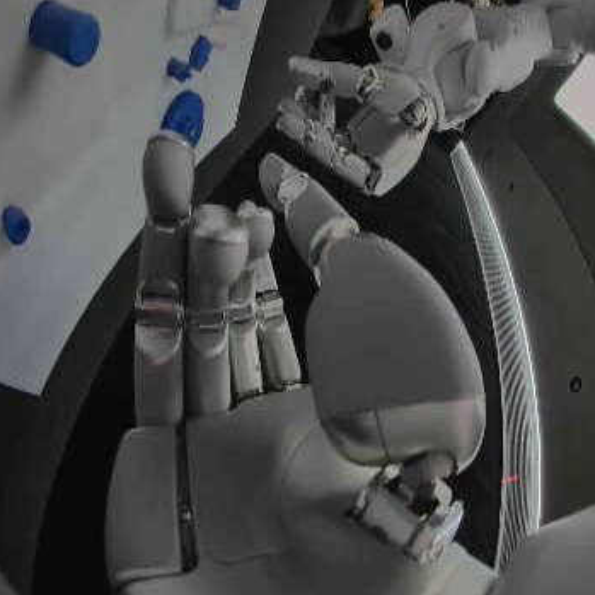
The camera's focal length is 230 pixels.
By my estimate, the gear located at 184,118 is 0.6 feet from the camera.
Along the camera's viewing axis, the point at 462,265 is 4.5 feet out.
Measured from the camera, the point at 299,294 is 2.6 feet away.
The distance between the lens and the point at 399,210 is 4.0 feet.
